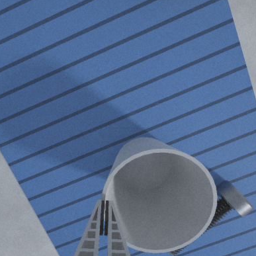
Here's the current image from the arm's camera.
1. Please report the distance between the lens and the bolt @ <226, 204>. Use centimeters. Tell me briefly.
The camera is separated from the bolt @ <226, 204> by 25.1 cm.
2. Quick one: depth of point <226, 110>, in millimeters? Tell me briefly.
In camera coordinates, point <226, 110> has a depth of 252 mm.
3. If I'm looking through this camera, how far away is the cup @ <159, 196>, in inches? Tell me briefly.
The camera sees the cup @ <159, 196> at a depth of 9.8 in.
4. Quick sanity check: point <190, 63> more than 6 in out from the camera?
Yes.
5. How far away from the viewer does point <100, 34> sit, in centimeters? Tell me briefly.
In camera coordinates, point <100, 34> has a depth of 22.2 cm.
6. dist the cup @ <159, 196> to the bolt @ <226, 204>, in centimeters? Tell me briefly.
As the crow flies, the cup @ <159, 196> to the bolt @ <226, 204> is 7.0 cm.
